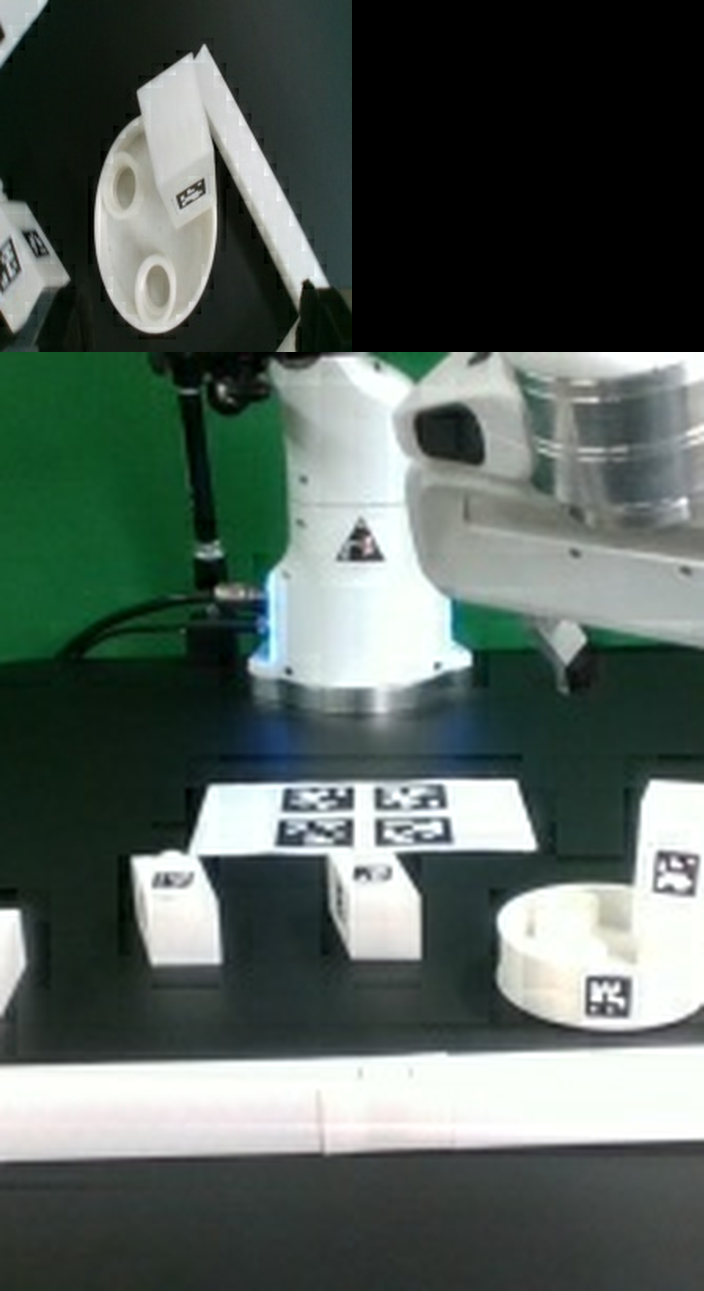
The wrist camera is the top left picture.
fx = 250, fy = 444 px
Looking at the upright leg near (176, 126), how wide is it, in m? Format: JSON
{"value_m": 0.036}
